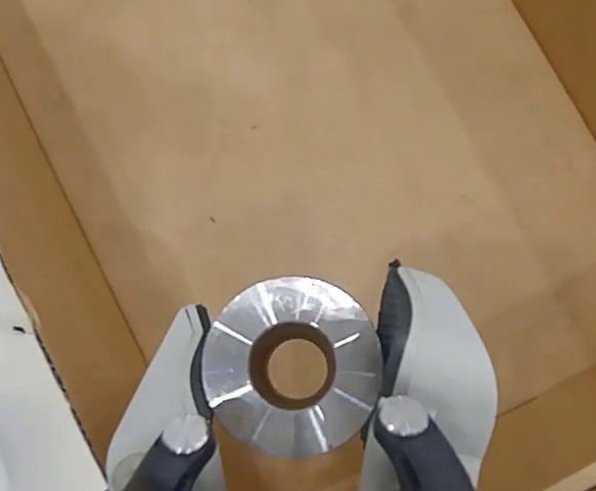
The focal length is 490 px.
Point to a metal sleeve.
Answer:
(292, 369)

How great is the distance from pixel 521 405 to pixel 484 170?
0.09m

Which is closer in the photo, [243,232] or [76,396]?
[76,396]

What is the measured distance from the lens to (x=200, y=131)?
206 mm

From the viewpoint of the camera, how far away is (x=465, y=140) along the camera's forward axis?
7.72 inches

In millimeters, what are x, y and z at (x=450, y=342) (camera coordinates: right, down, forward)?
(31, 20, 99)

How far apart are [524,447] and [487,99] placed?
0.13 meters

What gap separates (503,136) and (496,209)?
0.098 ft

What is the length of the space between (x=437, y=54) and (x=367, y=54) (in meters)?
0.03

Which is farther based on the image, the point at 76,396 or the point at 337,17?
the point at 337,17

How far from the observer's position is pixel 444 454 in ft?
0.26

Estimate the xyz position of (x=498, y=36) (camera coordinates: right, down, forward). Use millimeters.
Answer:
(80, -85, 202)

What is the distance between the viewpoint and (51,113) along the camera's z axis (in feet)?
0.70

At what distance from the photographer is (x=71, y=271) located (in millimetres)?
172

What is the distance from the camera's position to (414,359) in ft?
0.32

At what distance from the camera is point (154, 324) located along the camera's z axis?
193 mm

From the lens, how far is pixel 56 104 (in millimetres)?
213

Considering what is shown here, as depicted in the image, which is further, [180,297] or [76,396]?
[180,297]
